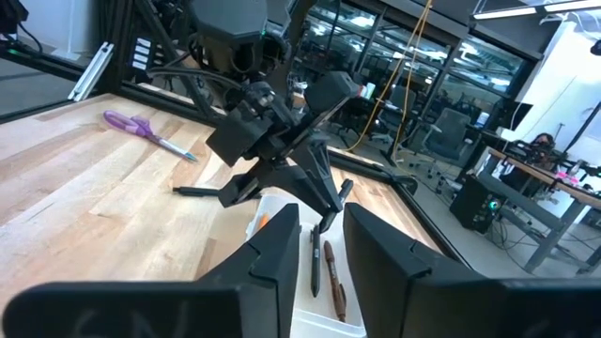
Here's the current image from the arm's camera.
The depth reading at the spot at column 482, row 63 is 4.42m.
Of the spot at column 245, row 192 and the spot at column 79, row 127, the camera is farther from the spot at column 79, row 127.
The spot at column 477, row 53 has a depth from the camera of 4.41m.
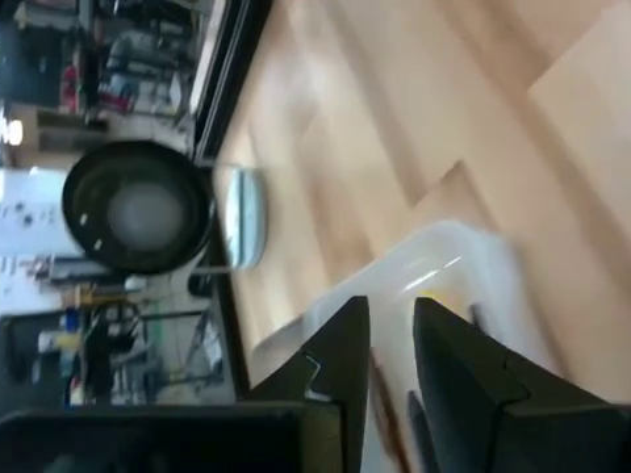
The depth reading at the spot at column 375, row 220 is 0.26m.
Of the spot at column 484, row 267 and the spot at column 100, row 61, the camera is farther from the spot at column 100, row 61.
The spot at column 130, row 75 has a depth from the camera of 3.28m.
